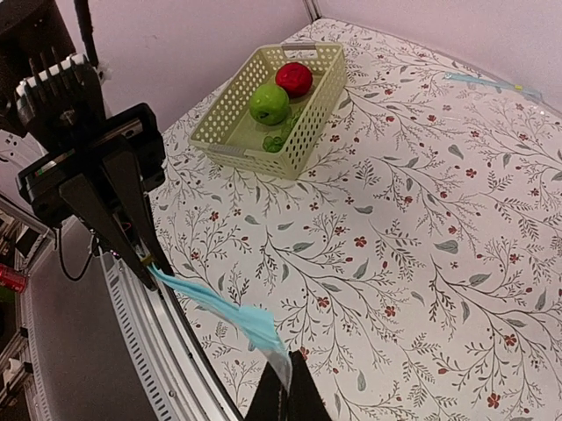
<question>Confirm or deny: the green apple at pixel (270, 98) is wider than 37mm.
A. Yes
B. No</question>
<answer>A</answer>
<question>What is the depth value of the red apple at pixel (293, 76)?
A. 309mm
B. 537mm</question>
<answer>B</answer>
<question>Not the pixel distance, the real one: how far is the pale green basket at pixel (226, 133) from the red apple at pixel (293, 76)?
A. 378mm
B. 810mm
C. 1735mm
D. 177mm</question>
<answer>D</answer>
